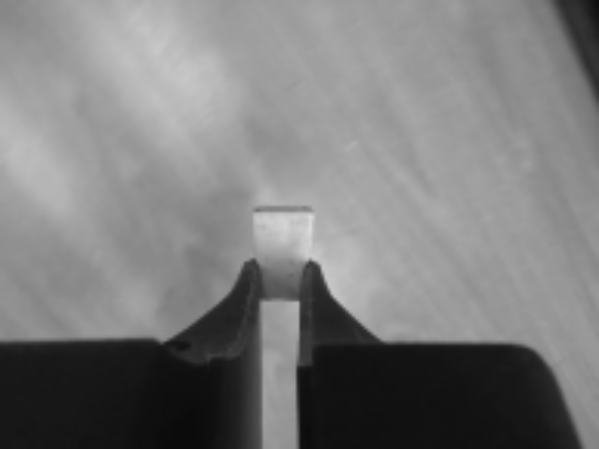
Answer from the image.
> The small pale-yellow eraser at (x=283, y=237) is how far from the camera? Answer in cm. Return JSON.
{"estimate_cm": 13.5}
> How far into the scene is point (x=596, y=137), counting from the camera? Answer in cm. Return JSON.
{"estimate_cm": 26.0}
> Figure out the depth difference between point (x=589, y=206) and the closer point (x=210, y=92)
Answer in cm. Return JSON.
{"estimate_cm": 6.4}
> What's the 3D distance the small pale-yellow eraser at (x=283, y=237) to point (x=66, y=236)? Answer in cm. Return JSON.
{"estimate_cm": 12.4}
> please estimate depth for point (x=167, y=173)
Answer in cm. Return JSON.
{"estimate_cm": 20.0}
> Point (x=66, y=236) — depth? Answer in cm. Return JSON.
{"estimate_cm": 19.2}
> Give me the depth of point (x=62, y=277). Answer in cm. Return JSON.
{"estimate_cm": 19.3}
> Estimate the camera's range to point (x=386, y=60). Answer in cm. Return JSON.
{"estimate_cm": 22.0}
